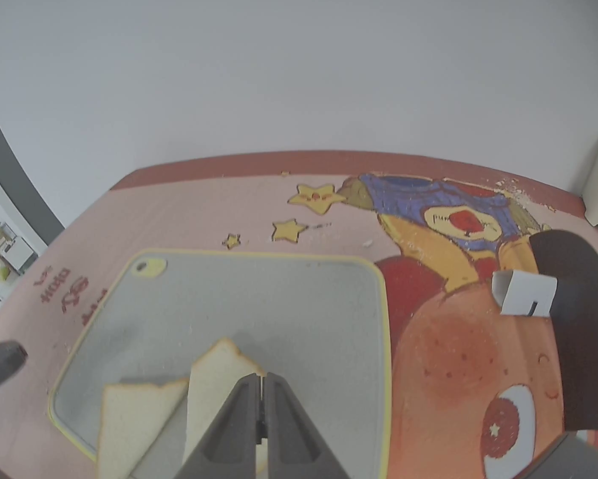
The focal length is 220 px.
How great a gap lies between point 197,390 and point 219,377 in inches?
0.63

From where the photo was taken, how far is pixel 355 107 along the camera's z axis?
32.9 centimetres

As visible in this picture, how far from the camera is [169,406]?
0.09 m

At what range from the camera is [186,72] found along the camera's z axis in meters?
0.32

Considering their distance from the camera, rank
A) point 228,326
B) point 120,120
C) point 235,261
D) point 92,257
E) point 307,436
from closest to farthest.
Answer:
point 307,436, point 228,326, point 235,261, point 92,257, point 120,120

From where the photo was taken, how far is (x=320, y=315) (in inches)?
5.92

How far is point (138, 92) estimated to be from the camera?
35.1 centimetres

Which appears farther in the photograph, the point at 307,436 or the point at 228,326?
the point at 228,326

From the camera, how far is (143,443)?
7.6 cm

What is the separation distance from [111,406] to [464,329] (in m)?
0.25

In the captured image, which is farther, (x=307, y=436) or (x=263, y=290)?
(x=263, y=290)

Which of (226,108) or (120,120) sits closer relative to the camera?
(226,108)

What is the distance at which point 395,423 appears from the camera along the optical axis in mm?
97

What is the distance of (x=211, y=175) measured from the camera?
1.164 feet

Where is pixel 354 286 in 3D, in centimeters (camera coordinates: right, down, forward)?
(4.3, 3.5, 16.7)

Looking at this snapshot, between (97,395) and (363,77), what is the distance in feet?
1.59

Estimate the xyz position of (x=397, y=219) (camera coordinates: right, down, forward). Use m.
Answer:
(0.104, -0.022, 0.229)

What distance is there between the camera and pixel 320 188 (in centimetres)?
28.5

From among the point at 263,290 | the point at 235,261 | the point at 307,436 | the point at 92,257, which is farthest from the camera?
the point at 92,257

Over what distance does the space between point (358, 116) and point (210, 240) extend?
0.981ft

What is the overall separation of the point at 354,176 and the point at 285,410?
0.958 ft

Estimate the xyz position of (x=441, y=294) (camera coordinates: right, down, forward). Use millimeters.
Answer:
(114, 40, 159)

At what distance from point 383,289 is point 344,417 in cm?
9.4
